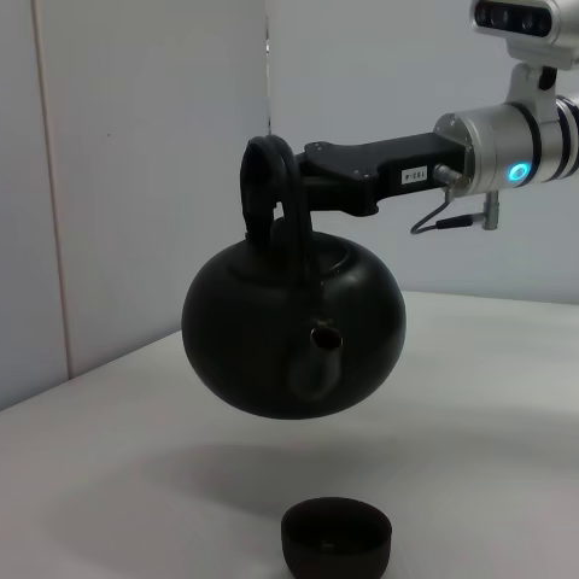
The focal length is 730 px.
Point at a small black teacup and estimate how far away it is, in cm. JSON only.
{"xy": [335, 538], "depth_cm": 36.1}
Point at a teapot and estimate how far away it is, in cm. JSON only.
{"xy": [293, 322], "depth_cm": 34.3}
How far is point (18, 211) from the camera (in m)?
0.568
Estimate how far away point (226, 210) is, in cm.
83.9
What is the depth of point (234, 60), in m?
0.830
